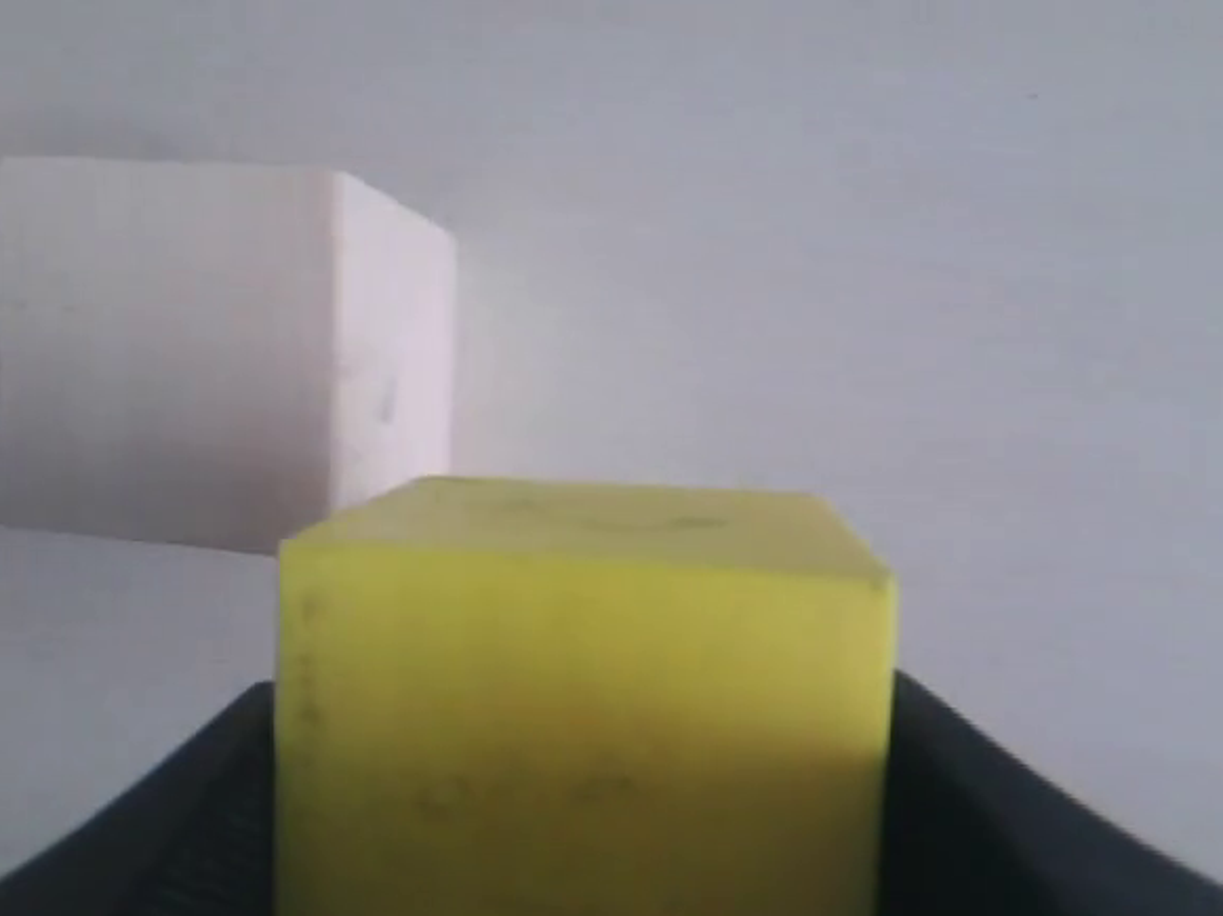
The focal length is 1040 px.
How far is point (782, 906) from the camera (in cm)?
7.1
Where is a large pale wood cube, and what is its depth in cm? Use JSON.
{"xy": [222, 337], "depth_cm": 21.2}
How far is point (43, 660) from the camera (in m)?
0.32
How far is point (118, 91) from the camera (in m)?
0.30
